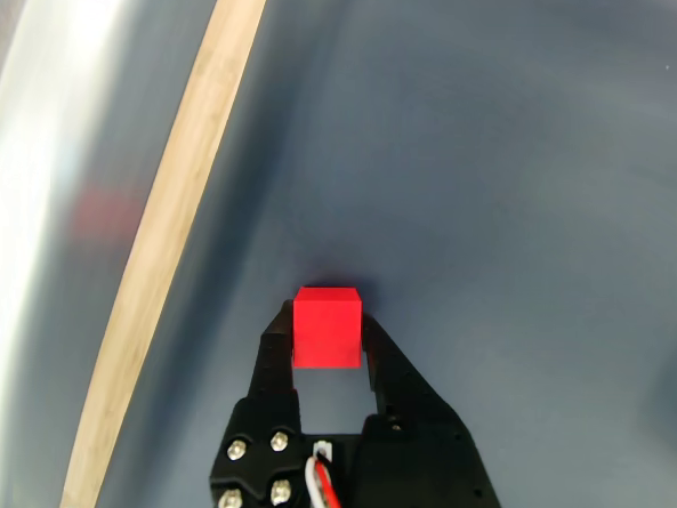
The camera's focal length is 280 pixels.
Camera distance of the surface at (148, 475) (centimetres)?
roughly 18.4 cm
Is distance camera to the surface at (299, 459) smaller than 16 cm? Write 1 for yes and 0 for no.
1
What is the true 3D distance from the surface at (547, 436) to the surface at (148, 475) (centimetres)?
roughly 24.1 cm
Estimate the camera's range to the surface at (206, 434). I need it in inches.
roughly 6.9 in
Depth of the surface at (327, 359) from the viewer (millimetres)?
roughly 127 mm
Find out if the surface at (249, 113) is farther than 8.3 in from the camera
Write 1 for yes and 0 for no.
0
